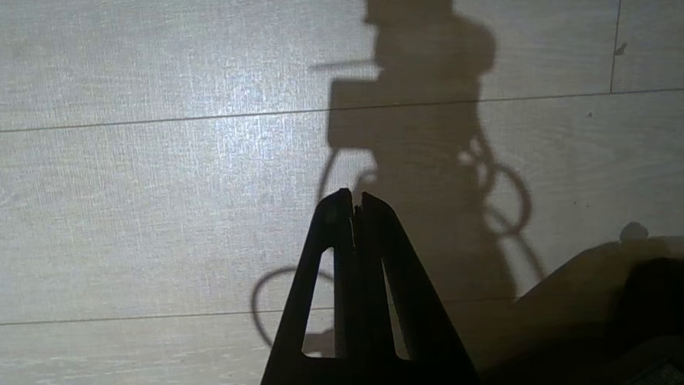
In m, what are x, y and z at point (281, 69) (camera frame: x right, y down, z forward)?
(-0.054, -0.108, 0.444)

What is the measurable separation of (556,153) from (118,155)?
0.404 meters

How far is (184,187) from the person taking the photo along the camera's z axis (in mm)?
463

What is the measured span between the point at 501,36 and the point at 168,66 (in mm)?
290

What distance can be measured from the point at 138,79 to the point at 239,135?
0.331ft

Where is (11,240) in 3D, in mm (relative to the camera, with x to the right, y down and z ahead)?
(-326, 47, 467)

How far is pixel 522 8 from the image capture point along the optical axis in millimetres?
444

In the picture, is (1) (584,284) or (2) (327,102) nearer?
(2) (327,102)

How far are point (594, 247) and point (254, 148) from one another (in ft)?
1.119

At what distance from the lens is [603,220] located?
1.612 feet

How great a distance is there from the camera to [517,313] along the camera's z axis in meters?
0.509

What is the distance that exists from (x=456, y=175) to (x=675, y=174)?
0.672ft

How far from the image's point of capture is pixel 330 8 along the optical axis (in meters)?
0.435

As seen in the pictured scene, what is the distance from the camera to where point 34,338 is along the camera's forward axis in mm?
491

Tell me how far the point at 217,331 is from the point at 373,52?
310 mm

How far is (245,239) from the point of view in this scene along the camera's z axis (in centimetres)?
47.7

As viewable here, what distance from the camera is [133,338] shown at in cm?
49.5

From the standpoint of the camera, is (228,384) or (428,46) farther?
(228,384)

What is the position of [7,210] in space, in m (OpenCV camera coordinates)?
(-0.324, 0.017, 0.460)

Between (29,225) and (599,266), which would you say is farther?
(599,266)

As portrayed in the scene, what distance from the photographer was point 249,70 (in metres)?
0.443
